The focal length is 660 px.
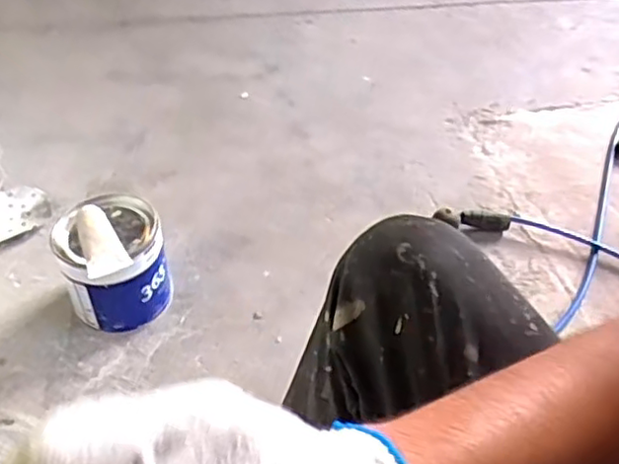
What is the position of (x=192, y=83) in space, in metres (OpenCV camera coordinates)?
(-0.276, -0.349, 1.555)

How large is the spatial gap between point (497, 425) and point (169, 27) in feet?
5.603

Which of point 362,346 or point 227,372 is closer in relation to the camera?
point 362,346

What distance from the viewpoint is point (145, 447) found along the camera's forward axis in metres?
0.184

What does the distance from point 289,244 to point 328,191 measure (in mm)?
159

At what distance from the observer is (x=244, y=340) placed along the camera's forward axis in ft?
3.293

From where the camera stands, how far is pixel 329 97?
4.912 ft

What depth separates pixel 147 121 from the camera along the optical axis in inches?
55.60

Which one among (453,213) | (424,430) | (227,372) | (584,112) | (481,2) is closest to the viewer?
(424,430)

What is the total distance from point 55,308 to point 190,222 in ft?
0.877

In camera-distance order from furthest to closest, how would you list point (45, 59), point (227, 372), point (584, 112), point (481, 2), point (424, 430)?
1. point (481, 2)
2. point (45, 59)
3. point (584, 112)
4. point (227, 372)
5. point (424, 430)

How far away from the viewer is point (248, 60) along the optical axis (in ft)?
5.345

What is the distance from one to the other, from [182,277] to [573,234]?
689mm

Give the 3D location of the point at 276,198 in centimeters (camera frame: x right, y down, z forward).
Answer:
(-6.0, -6.1, 122.0)

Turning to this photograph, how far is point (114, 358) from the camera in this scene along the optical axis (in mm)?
979

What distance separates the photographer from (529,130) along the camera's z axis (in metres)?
1.434

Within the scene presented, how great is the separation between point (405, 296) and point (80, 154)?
104.7 cm

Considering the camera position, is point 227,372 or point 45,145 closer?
point 227,372

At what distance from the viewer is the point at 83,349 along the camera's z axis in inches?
39.14

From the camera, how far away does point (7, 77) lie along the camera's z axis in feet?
5.153

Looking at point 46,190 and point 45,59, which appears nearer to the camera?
point 46,190

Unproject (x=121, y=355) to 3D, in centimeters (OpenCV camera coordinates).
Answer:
(-27.7, 18.3, 98.0)

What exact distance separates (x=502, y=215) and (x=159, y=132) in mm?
713
